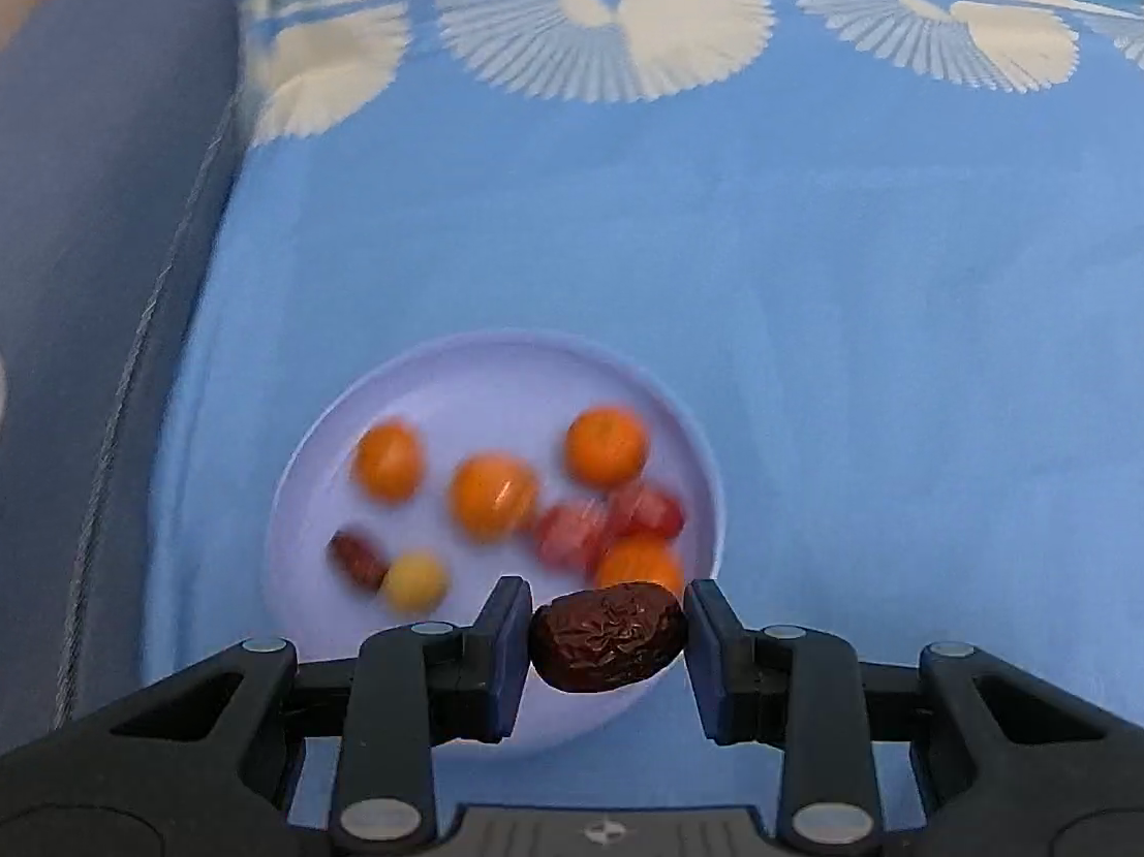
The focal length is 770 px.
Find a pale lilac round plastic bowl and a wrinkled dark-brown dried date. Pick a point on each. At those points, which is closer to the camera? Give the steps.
Pale lilac round plastic bowl: at (305, 483), depth ~ 33.9 cm
Wrinkled dark-brown dried date: at (608, 636), depth ~ 13.0 cm
Depths: 13.0 < 33.9
Answer: wrinkled dark-brown dried date
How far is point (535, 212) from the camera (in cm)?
46.4
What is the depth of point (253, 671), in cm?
8.7
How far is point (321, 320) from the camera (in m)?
0.42
